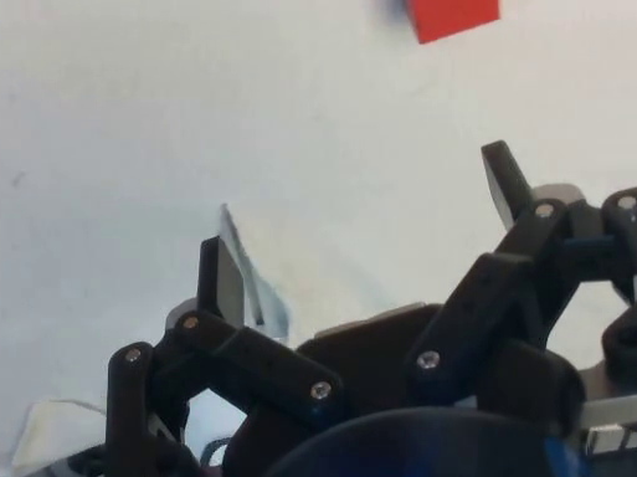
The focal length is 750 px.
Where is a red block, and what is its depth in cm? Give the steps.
Position in the image: (448, 21)
Endpoints: (414, 21), (491, 21)
Size in the image = 491 - 414 = 77 px
Physical size ≈ 4.5 cm
Depth = focal length · physical size / size in the image = 750 · 4.5 / 77 = 43.8 cm
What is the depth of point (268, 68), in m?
0.513
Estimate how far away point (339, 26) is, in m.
0.495
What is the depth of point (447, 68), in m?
0.524
